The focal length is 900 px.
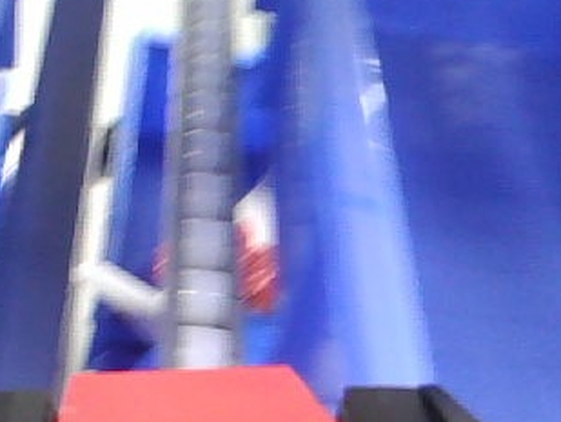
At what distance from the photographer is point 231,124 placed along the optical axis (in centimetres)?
56.5

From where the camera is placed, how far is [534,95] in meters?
0.645

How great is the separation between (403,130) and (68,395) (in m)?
0.498

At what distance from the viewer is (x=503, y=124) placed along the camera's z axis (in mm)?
617

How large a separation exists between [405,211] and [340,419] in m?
0.447

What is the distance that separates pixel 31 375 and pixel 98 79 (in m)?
0.209

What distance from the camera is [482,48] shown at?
2.184 feet

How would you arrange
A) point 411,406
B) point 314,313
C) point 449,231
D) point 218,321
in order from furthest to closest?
point 449,231 → point 218,321 → point 314,313 → point 411,406

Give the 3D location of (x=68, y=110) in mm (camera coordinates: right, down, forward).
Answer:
(-122, -58, 506)

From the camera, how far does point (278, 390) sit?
11.1cm

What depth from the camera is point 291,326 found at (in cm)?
36.0

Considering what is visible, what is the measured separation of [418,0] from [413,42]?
0.097ft

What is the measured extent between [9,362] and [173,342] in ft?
0.271

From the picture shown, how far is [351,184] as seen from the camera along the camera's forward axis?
29.4 centimetres

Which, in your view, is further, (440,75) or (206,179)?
(440,75)

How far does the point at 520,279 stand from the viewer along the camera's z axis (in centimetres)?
52.9

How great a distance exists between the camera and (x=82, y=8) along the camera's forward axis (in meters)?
0.569

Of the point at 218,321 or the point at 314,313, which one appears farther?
the point at 218,321

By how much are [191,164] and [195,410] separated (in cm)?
43.5

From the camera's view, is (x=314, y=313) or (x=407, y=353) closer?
(x=407, y=353)

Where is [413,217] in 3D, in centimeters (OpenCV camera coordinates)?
(7.8, 0.4, 54.3)

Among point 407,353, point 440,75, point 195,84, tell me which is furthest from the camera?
point 440,75

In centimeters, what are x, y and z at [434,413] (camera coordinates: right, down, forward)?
(1.7, 2.2, 10.2)
